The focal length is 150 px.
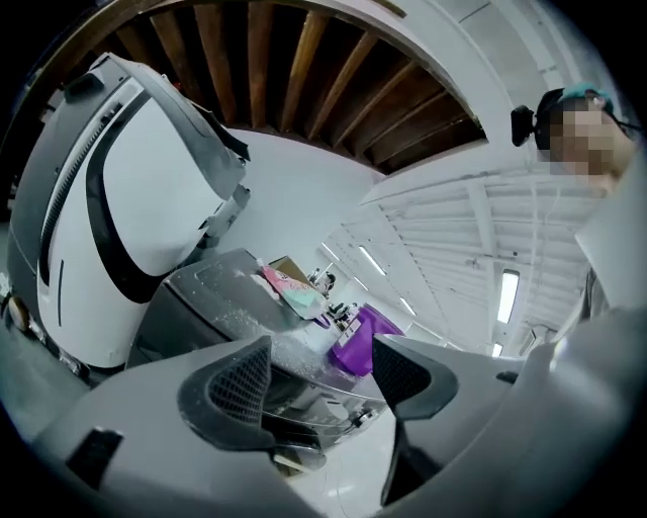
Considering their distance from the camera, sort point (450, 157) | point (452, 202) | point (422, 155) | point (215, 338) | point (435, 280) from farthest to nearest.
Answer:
1. point (435, 280)
2. point (452, 202)
3. point (422, 155)
4. point (450, 157)
5. point (215, 338)

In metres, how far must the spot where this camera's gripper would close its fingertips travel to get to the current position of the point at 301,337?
0.250

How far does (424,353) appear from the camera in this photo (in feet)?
0.216

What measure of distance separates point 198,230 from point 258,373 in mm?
496

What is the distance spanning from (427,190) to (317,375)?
178.0 centimetres

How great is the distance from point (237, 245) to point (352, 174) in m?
1.411

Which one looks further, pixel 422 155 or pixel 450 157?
pixel 422 155

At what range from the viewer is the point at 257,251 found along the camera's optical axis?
1370 mm

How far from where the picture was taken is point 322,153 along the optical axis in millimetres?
1403

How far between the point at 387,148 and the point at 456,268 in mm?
2121

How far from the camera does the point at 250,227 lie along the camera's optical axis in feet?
4.278

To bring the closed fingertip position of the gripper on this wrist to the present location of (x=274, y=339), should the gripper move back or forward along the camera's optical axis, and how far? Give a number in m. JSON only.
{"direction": "forward", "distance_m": 0.119}

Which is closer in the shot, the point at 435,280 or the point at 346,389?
the point at 346,389

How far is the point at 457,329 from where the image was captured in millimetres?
3259

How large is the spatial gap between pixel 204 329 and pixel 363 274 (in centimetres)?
536.0

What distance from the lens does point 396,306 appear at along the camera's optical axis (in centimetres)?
550.6

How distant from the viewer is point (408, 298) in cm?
437.6

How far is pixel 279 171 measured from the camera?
1.304 m

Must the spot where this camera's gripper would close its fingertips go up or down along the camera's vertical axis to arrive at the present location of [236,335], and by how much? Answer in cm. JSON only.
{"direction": "down", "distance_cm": 4.1}

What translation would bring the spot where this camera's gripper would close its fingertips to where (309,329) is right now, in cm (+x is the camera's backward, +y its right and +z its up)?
(-30.4, -4.2, -14.4)

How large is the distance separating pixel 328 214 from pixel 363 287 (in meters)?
5.366

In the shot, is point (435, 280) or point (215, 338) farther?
point (435, 280)

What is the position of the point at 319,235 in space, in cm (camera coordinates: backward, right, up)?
(-158.3, -1.8, 26.5)

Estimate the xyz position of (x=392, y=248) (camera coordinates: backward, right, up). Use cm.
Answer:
(-301.0, 148.1, 25.2)

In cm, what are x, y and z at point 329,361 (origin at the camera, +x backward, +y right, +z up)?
(-30.4, 1.6, -22.6)

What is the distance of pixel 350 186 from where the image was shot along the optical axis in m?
1.587

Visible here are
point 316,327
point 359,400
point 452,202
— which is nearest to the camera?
point 359,400
